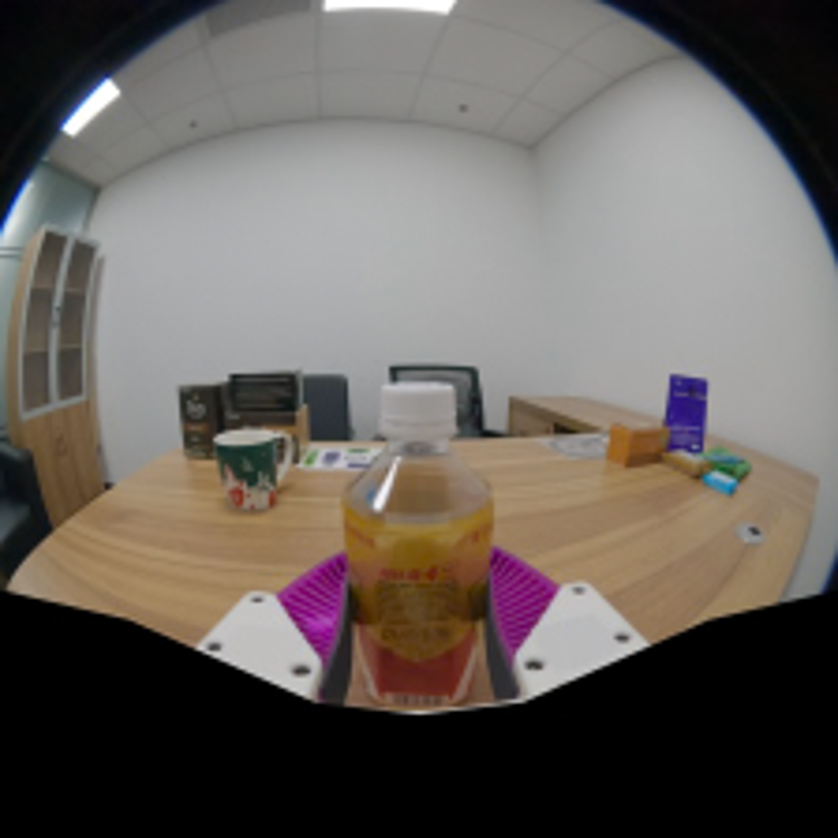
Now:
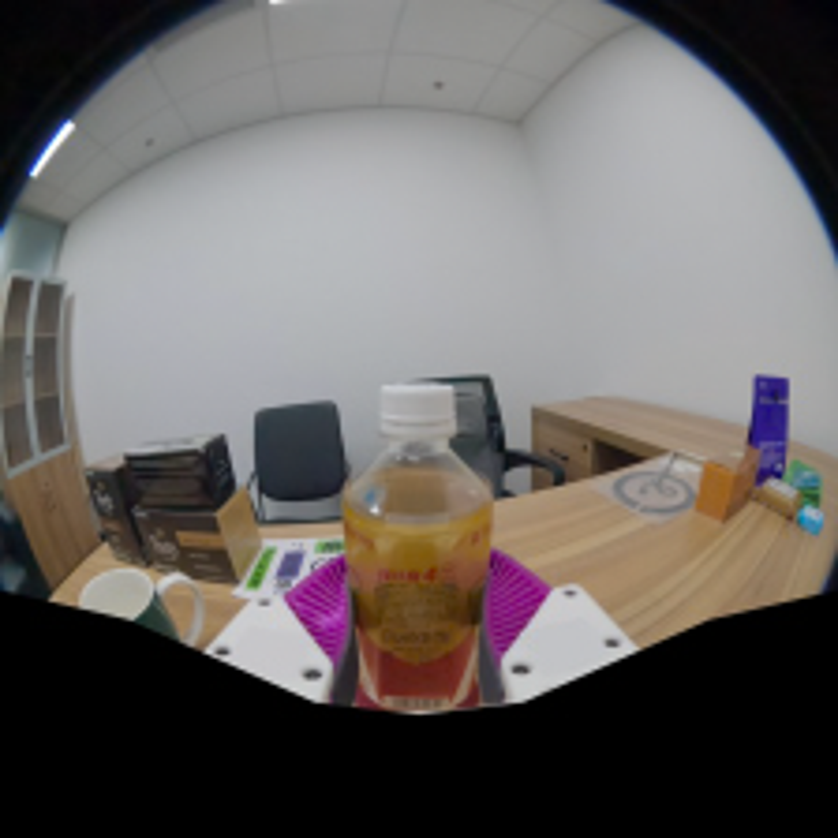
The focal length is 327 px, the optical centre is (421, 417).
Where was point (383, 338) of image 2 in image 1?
[389, 327]
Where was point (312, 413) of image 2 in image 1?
[324, 383]
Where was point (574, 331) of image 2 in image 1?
[555, 337]
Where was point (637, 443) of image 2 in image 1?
[584, 425]
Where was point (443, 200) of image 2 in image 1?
[453, 212]
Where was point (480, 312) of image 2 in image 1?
[474, 313]
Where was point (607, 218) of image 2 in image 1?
[594, 243]
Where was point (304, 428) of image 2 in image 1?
[318, 394]
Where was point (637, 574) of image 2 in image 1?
[548, 476]
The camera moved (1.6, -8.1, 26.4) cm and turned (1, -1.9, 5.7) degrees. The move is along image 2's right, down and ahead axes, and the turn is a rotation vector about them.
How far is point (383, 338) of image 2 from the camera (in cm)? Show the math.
Same point in image 1: (389, 327)
Lens distortion: small
With the camera's turn undone = (389, 327) rotated by (-1, 1.9, -5.7) degrees = (392, 336)
Shift in x = 392 - 383 = 9 px, too small to triangulate
Estimated depth ≈ 150.1 cm
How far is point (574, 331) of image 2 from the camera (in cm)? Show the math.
Same point in image 1: (555, 337)
Lens distortion: too large to triangulate
Estimated depth ≈ 163.4 cm
